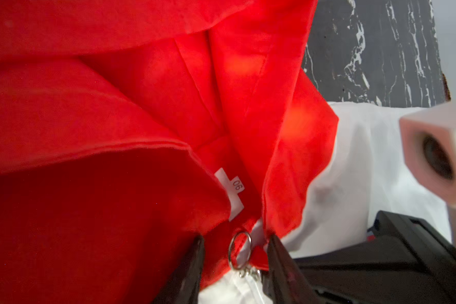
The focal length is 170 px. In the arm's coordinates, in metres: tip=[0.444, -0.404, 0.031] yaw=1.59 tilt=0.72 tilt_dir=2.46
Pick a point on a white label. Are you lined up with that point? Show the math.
White label: at (233, 185)
Going straight down, the gripper lands at: (238, 244)
Offset right in the image ≈ -0.001 m
Offset up in the image ≈ 0.030 m
Image right, in the arm's axes = (cos(yaw), sin(yaw)) = (cos(1.59), sin(1.59)) = (-0.019, 1.000)
Image up, in the arm's axes = (-sin(yaw), cos(yaw)) = (-1.000, -0.019)
Move = offset right × image right + offset up × image up = -0.001 × (-0.019, 1.000) + 0.030 × (-1.000, -0.019) = (-0.030, -0.002) m
Goal = tip + move = (0.444, -0.404) + (-0.030, -0.002) = (0.414, -0.406) m
Distance to move = √((-0.030)² + (-0.002)²) = 0.030 m
Lined up (within 0.02 m)? 0.030 ≥ 0.02, so no
